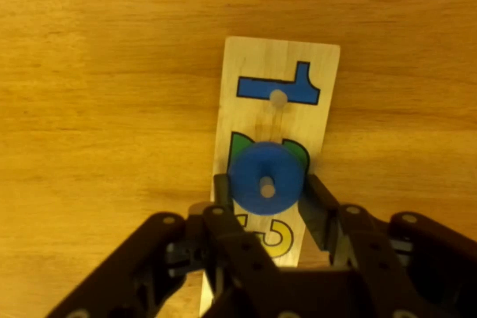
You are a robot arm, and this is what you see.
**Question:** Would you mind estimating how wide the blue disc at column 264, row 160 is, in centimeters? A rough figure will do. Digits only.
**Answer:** 4

